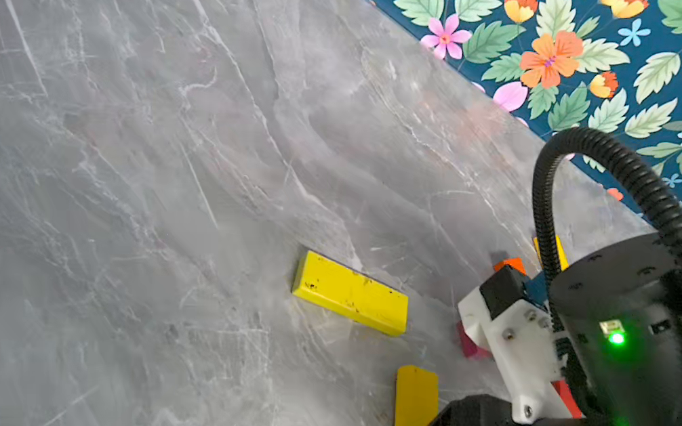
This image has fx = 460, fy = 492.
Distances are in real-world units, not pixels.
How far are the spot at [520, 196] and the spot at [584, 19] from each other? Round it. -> 21 centimetres
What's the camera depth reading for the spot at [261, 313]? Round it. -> 30 centimetres
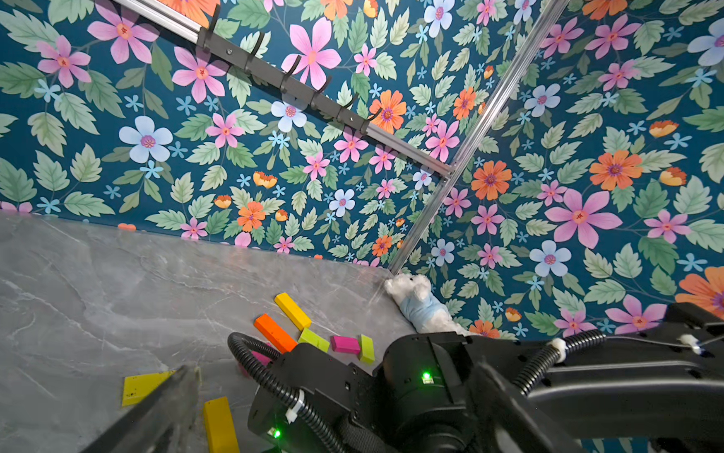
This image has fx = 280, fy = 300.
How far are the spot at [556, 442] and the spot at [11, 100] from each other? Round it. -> 73 centimetres
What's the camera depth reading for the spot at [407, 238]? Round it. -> 102 centimetres
